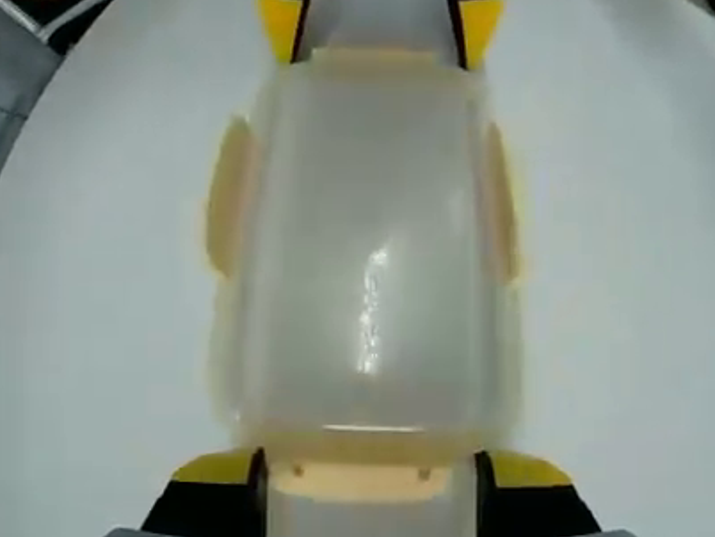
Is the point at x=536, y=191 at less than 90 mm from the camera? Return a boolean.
false

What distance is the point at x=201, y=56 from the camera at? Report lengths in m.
Close to 0.190 m.

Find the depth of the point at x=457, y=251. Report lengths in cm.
It's 13.6 cm away.

